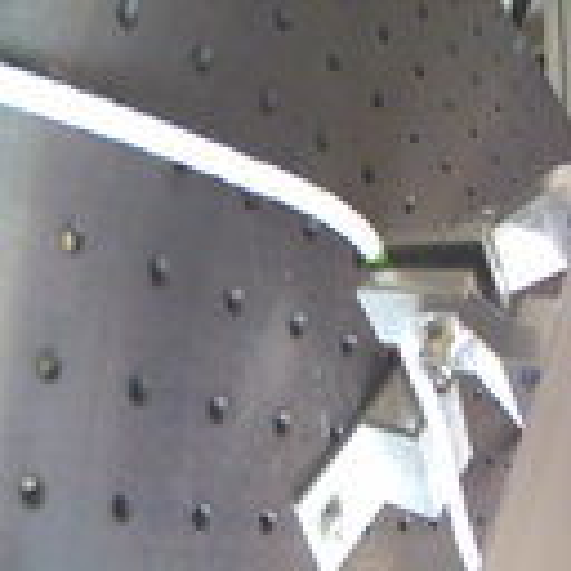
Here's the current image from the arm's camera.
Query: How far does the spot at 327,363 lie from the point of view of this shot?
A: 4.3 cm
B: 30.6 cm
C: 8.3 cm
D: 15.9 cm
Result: D
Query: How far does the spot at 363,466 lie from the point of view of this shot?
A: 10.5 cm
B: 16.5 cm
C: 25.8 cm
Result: B
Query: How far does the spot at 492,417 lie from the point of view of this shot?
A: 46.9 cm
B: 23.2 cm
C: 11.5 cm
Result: B
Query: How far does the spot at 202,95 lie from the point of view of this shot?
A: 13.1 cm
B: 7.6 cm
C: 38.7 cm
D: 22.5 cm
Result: A
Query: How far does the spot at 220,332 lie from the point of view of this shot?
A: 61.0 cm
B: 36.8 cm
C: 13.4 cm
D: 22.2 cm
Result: C
